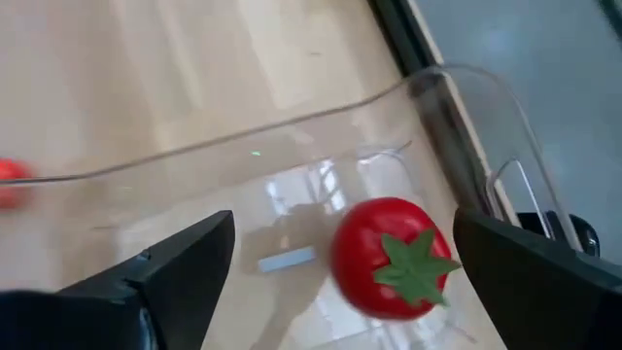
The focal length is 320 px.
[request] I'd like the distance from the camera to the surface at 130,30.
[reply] 248 mm
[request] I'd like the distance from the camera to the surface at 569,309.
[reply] 63 mm
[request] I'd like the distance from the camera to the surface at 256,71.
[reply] 245 mm
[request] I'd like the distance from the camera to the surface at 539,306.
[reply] 70 mm
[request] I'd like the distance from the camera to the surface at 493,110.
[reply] 236 mm
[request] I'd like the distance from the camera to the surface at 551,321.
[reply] 67 mm
